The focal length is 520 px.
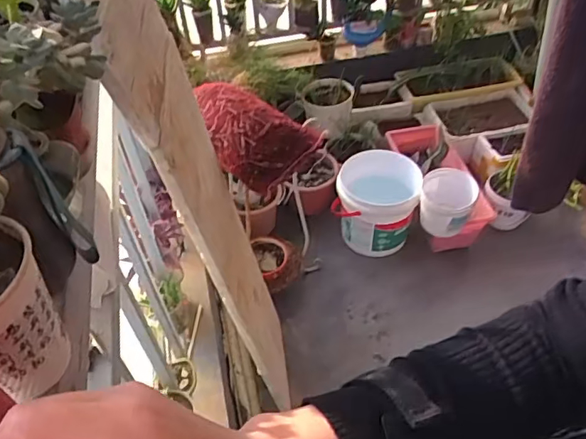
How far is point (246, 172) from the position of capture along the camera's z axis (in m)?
1.115

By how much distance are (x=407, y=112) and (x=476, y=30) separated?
1.867ft

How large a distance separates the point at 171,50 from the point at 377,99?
1.383 m

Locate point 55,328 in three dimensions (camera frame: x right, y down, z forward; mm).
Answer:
(-150, 69, 325)

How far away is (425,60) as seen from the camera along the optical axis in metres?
2.222

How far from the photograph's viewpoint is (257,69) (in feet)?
5.716

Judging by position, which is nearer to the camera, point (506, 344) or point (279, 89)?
point (506, 344)

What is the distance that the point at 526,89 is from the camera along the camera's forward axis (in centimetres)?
215.0

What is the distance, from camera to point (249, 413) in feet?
4.272

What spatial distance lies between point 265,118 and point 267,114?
0.045ft

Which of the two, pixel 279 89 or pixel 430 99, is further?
pixel 430 99

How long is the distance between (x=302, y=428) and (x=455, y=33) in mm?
2275

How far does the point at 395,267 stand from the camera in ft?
5.596

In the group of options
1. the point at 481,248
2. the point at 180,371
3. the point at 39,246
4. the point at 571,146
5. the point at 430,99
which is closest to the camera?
the point at 39,246

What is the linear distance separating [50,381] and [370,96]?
1929mm

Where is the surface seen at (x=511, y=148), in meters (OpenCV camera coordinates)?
(0.792, -0.259, 1.871)

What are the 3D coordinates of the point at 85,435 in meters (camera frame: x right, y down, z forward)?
(-0.081, 0.084, 0.201)

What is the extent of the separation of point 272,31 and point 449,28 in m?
0.783

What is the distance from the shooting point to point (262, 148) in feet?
3.568

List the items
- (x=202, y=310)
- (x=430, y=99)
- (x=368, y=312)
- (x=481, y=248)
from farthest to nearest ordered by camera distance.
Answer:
1. (x=430, y=99)
2. (x=481, y=248)
3. (x=368, y=312)
4. (x=202, y=310)

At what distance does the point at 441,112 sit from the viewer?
6.921 feet

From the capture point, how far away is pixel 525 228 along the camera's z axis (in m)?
1.764

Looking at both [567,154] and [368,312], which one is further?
[368,312]
